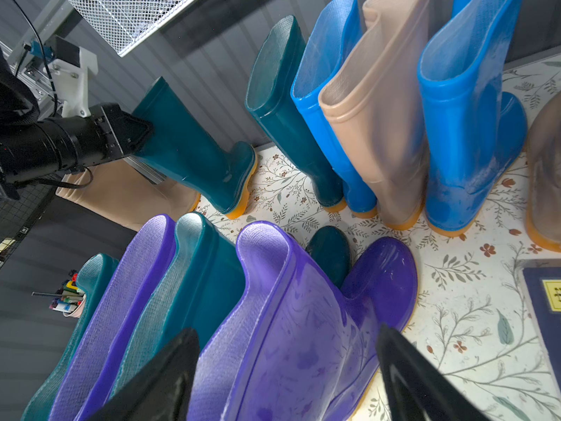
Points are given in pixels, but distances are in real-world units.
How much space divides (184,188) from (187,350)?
0.690 metres

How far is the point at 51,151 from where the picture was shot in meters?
0.275

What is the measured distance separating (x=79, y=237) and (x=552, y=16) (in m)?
1.160

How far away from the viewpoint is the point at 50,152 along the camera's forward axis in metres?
0.274

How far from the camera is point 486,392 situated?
0.825 feet

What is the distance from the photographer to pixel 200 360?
0.135 m

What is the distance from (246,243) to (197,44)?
0.528 meters

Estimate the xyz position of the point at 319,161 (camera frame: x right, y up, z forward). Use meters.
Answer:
(0.058, 0.067, 0.341)

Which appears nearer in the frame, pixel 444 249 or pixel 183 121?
pixel 444 249

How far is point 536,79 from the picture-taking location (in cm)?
37.8

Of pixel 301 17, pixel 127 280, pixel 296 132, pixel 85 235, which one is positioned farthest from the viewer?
pixel 85 235

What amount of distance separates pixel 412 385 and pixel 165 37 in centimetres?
67.2

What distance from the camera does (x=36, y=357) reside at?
2.040ft

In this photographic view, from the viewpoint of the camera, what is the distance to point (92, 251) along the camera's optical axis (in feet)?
2.414

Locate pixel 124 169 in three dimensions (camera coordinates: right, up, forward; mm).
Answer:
(-362, 90, 566)

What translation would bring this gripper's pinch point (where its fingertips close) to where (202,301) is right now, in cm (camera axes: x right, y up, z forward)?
(-6.3, -1.4, 8.4)

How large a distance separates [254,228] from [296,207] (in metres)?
0.359

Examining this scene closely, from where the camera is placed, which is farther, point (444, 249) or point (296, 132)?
point (444, 249)

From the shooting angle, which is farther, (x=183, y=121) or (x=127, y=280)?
(x=183, y=121)

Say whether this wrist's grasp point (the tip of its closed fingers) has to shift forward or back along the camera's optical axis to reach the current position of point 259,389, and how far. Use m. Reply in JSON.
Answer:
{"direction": "forward", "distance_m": 0.035}

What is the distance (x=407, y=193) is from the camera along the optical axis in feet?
1.041

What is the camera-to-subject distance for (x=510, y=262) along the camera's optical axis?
290 millimetres

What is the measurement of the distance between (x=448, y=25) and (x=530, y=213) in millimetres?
254

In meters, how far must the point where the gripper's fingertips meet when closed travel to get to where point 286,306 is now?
0.046

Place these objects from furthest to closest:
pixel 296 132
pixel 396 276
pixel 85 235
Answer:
1. pixel 85 235
2. pixel 396 276
3. pixel 296 132

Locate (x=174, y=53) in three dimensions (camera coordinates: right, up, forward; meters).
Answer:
(-0.242, 0.336, 0.549)

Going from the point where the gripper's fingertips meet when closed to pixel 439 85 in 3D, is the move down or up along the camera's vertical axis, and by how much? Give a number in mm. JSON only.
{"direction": "up", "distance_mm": 122}
